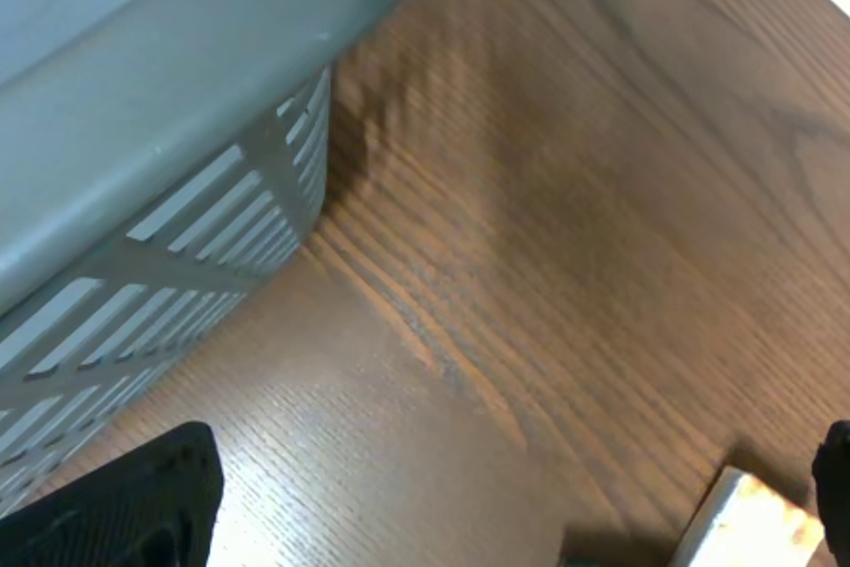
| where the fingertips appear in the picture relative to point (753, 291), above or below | Below. |
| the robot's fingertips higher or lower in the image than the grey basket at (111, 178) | Lower. |
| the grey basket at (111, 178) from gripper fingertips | 0.067 metres. |
